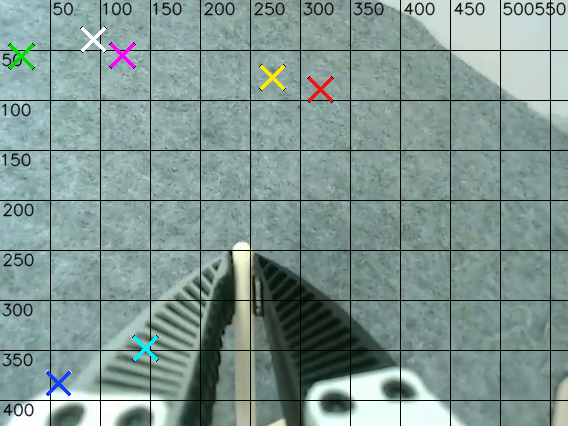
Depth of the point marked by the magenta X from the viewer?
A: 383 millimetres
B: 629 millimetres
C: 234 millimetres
C
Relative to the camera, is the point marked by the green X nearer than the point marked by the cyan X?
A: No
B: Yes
A
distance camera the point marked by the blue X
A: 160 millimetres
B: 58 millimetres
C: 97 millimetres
A
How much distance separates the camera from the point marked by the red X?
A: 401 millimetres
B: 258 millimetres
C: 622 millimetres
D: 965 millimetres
B
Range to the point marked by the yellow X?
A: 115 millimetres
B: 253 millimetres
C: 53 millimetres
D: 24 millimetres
B
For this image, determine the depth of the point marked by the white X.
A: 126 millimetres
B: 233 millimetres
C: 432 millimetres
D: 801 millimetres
B
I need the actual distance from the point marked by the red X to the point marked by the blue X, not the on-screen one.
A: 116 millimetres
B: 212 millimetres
B
